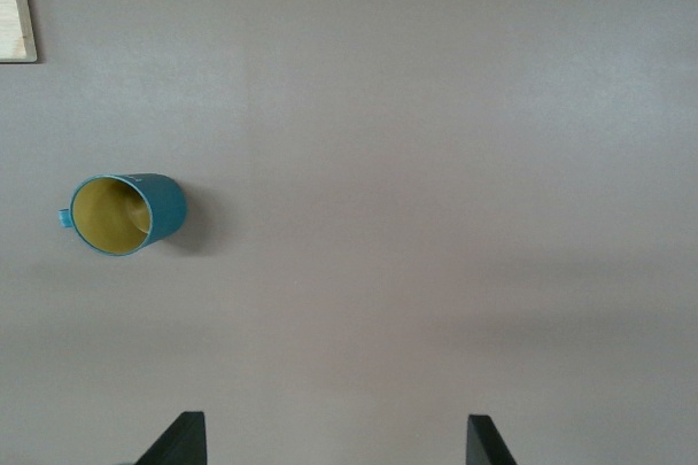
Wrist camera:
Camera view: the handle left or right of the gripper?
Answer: Left
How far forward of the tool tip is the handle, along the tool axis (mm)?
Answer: Approx. 309 mm
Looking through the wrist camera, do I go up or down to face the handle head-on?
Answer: Up
